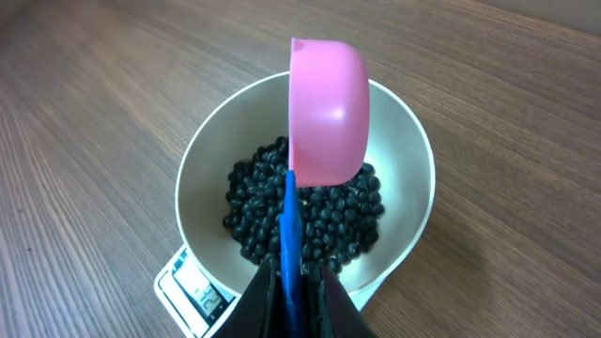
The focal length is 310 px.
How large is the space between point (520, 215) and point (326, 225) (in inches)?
6.46

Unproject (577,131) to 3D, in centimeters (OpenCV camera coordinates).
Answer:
(24.8, -3.2, 26.8)

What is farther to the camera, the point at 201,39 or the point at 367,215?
the point at 201,39

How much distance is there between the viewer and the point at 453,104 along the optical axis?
306 millimetres

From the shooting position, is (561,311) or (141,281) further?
(141,281)

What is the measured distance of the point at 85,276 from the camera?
309 millimetres

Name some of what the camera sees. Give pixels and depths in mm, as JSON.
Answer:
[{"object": "bowl", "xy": [406, 141], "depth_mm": 206}, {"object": "black beads", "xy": [310, 211], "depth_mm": 227}]

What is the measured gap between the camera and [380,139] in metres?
0.233

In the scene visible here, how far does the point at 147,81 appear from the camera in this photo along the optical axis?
1.397 feet

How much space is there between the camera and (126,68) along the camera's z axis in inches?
17.74

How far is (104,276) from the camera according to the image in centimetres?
30.4

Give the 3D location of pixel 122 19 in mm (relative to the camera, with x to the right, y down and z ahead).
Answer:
(-299, -255, 516)

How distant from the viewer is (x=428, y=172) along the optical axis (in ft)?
0.585

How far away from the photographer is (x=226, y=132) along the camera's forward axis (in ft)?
0.801

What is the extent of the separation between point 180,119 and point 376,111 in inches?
10.11

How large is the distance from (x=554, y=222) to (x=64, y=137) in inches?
21.94

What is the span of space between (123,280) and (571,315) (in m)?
0.374

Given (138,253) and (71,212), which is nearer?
(138,253)
